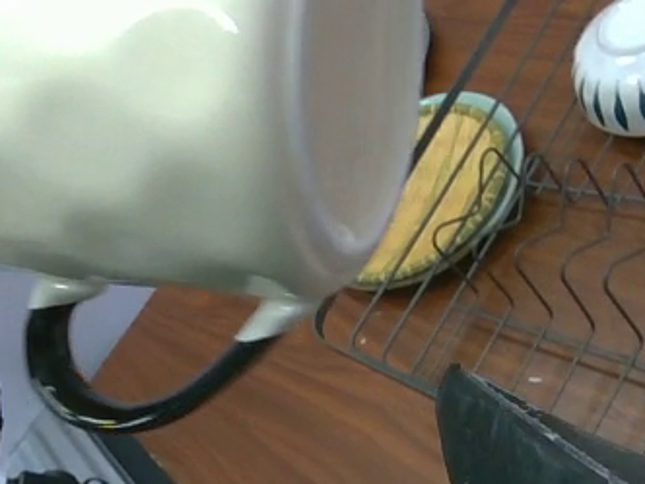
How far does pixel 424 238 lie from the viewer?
2.033 feet

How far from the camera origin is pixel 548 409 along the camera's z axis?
50.4 centimetres

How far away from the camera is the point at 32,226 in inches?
5.04

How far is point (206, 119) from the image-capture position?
10.8cm

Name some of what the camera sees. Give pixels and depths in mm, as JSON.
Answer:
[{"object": "yellow plate", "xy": [443, 187], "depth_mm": 643}]

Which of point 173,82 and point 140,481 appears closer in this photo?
point 173,82

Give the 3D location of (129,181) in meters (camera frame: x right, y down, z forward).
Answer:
(-0.030, -0.009, 0.116)

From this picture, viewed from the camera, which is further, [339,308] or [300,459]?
[339,308]

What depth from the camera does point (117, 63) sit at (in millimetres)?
109

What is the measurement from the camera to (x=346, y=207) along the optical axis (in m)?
0.132

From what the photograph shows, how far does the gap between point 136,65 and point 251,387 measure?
23.04 inches

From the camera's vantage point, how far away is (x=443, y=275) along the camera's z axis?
61.6cm

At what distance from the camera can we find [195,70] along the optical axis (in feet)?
0.350

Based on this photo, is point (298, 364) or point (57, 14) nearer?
point (57, 14)

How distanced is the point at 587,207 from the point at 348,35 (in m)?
0.484

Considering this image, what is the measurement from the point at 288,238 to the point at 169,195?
0.77 inches

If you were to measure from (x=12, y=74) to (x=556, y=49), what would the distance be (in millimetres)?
634

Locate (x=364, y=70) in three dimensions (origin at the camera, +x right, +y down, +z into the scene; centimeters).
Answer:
(0.7, -2.9, 13.5)
